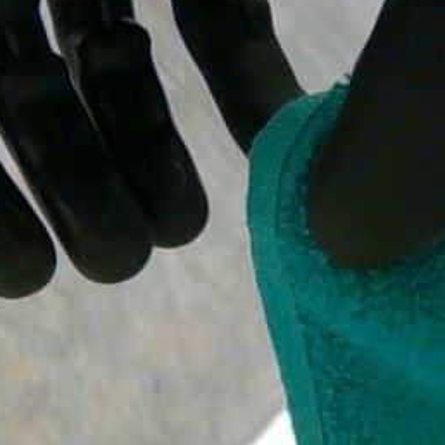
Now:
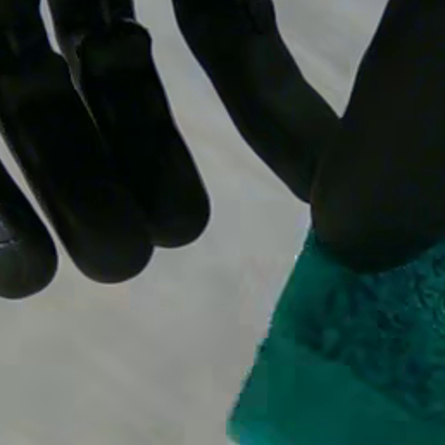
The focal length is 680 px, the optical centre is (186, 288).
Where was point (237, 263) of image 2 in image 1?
[176, 372]
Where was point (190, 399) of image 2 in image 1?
out of view
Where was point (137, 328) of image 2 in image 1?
[64, 419]
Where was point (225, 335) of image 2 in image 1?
[152, 442]
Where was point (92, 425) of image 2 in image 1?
out of view
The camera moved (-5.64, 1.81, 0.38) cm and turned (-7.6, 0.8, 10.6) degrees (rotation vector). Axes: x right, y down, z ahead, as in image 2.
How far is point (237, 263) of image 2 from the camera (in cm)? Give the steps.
In image 1: (176, 372)
Lens distortion: small
Without the rotation = (176, 372) rotated by (7.6, -0.8, -10.6) degrees = (174, 283)
Disparity in x = 174 − 237 = -63 px
Pixels from centre = 174 − 186 = -12 px
Depth = (focal length × move right − pixels from centre × move ahead) / disparity = (680 × (-5.64) − (-12) × 0.38) / (-63) = (-3835.2 − (-4.56)) / (-63) = -3830.64 / (-63) = 60.8 cm
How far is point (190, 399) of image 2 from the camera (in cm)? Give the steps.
In image 1: out of view, so can't triangulate
Depth ≈ 61.7 cm
